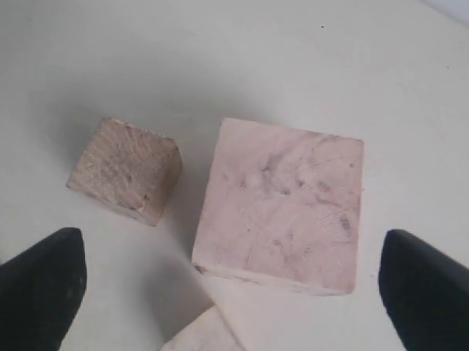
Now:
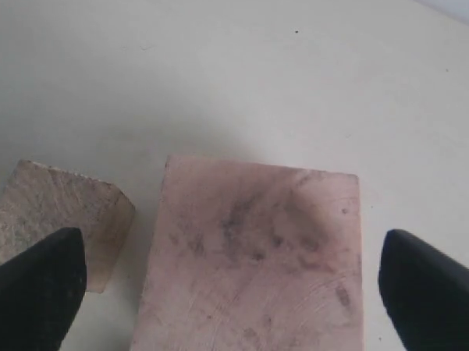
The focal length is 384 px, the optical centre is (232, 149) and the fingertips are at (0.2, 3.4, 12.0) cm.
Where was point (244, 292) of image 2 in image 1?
[274, 215]
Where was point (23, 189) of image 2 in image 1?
[106, 138]
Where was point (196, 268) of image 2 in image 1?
[240, 197]
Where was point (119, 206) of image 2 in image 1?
[175, 159]
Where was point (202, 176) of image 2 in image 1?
[247, 133]
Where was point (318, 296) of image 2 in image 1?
[327, 221]
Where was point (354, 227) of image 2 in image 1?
[357, 177]
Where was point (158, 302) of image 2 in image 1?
[213, 217]
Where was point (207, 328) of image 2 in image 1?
[247, 237]
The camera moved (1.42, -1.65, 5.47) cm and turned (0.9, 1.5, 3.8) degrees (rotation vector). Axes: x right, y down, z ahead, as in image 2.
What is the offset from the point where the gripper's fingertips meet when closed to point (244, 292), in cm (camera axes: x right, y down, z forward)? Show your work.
In image 1: (274, 215)
Lens distortion: small
With the camera's turn undone = (274, 215) rotated by (-0.9, -1.5, -3.8) degrees = (268, 218)
Parallax in y = 218 - 292 = -74 px
Pixels from centre = 218 - 149 = 69 px
Depth = (focal length * move down - pixels from centre * move ahead) / parallax = (384 * (-1.65) - 69 * 5.47) / (-74) = (-633.6 - 377.43) / (-74) = -1011.03 / (-74) = 13.7 cm
Right of the camera = (x - centre x) * depth / focal length = (244 - 232) * 13.7 / 384 = 0.4 cm
Down from the camera = (y - centre y) * depth / focal length = (292 - 149) * 13.7 / 384 = 5.1 cm
Offset = (right, down, depth) - fingertips = (0.4, 5.1, 13.7) - (0.2, 3.4, 12.0) = (0.2, 1.7, 1.7) cm
If I closed now, would that point be between the fingertips? no
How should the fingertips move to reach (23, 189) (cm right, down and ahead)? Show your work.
In image 1: (106, 138)
Lens distortion: small
With the camera's turn undone = (106, 138) rotated by (-0.9, -1.5, -3.8) degrees = (95, 153)
Parallax in x = 95 - 23 = 72 px
Pixels from centre = 95 - 232 = -137 px
Depth = (focal length * move right - pixels from centre * move ahead) / parallax = (384 * 1.42 - (-137) * 5.47) / 72 = (545.28 - (-749.39)) / 72 = 1294.67 / 72 = 18.0 cm
Right of the camera: about -9.7 cm
Down from the camera: about 1.8 cm
Offset = (right, down, depth) - fingertips = (-9.7, 1.8, 18.0) - (0.2, 3.4, 12.0) = (-9.9, -1.6, 6.0) cm
If I closed now, would that point be between the fingertips? no
